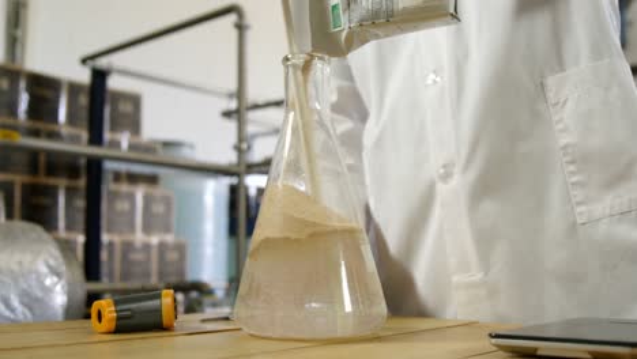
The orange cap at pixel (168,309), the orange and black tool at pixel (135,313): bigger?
the orange and black tool
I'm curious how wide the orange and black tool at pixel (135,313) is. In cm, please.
approx. 3.5 centimeters
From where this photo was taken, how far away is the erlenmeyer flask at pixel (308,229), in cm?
approx. 90.1 centimeters
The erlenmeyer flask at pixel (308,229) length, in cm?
approx. 25.6 centimeters
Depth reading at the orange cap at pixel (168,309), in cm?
approx. 98.4 centimeters
